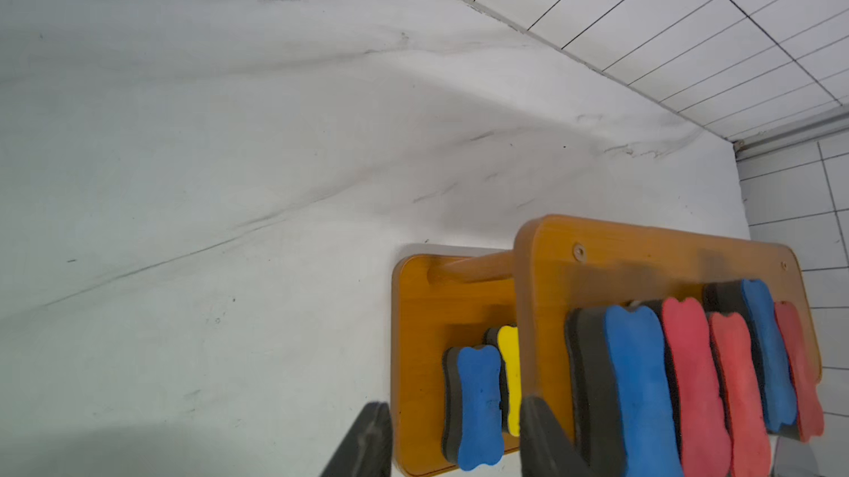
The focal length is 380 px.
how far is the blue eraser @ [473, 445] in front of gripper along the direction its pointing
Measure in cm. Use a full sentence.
In the gripper's forward direction, the gap from the tips to the blue eraser @ [473, 445] measures 9.0 cm.
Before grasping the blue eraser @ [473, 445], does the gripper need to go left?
No.
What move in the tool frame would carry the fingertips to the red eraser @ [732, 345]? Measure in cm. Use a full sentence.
The fingertips will meet the red eraser @ [732, 345] after a gripper-frame move of 14.0 cm to the right, 5.5 cm down and 7.3 cm forward.
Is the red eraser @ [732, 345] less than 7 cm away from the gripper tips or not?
No.
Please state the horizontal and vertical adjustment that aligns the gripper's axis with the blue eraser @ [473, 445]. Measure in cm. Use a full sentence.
Aligning the claw with the blue eraser @ [473, 445] in the tool frame takes 1.8 cm to the right and 15.6 cm down.
